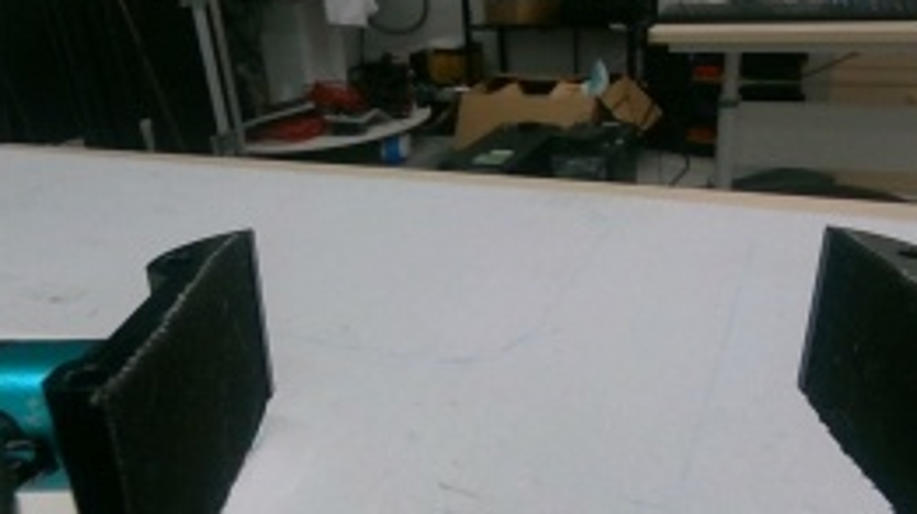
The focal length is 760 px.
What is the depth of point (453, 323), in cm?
31.4
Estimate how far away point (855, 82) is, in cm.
209.3
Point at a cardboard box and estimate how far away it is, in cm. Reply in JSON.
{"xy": [505, 99], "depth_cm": 251.6}
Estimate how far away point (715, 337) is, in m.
0.291
